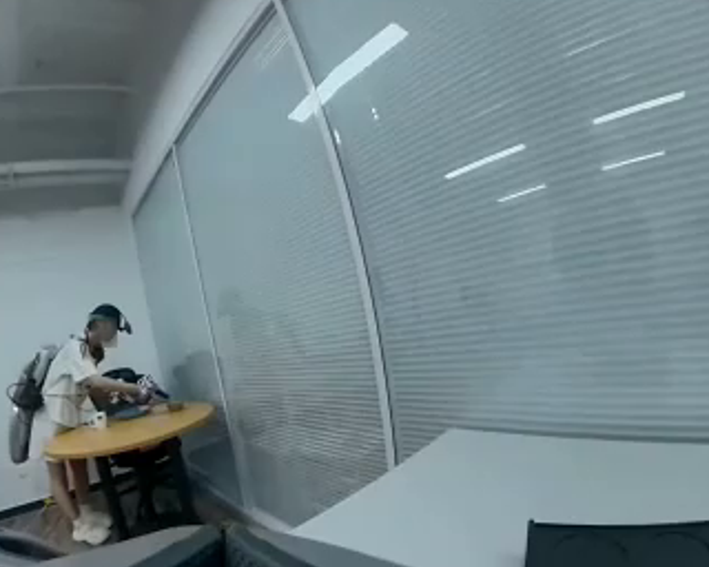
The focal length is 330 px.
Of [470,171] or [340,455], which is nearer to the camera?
[470,171]

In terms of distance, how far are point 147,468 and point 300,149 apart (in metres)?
2.288

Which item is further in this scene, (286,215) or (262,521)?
(262,521)

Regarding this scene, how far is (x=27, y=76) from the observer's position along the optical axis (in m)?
1.821

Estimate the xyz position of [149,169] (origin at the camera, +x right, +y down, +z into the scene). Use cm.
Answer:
(-150.1, -97.8, 230.6)

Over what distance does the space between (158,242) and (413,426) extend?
7.713 feet

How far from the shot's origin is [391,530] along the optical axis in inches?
18.88

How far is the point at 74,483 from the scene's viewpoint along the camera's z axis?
144.3cm

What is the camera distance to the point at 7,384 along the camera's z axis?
1.695 m

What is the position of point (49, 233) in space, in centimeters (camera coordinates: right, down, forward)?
(-269.5, -63.9, 229.8)

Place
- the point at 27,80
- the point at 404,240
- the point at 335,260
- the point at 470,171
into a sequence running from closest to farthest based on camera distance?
the point at 470,171, the point at 404,240, the point at 335,260, the point at 27,80

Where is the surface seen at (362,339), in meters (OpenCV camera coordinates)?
(0.031, 0.192, 1.190)

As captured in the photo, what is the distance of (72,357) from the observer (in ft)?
4.916

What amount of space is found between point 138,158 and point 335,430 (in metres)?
2.695

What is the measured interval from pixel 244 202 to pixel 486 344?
1227 mm

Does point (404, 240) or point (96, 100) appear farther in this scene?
point (96, 100)

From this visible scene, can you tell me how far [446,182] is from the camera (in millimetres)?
977

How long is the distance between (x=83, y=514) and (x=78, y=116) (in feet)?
11.700

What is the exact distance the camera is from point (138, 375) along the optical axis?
8.120 ft

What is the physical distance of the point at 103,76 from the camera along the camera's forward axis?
2.309m

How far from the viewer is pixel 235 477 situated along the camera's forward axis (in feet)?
6.106

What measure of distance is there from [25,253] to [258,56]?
262.1 centimetres

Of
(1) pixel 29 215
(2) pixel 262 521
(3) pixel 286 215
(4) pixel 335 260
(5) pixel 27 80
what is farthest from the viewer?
(1) pixel 29 215
